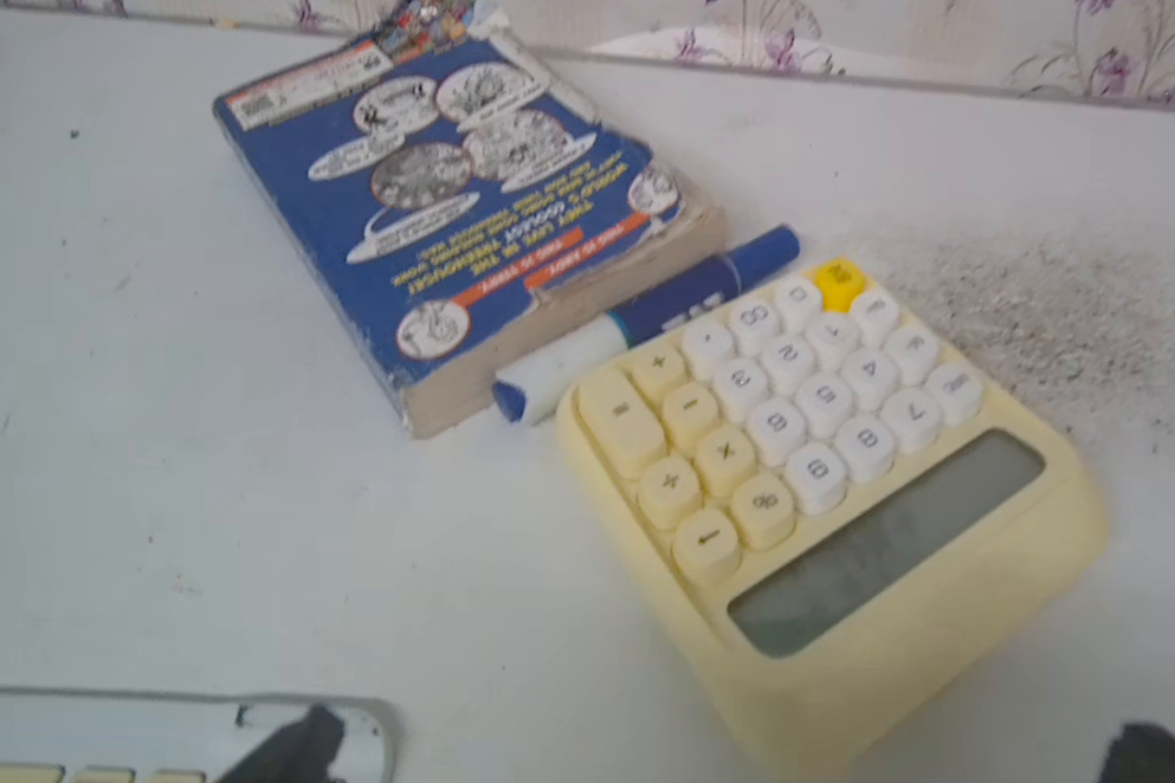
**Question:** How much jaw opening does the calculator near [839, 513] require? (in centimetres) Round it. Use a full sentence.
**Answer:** The real width of the calculator near [839, 513] is roughly 12 centimetres.

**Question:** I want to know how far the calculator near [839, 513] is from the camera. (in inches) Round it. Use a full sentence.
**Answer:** The depth of the calculator near [839, 513] is 9 inches.

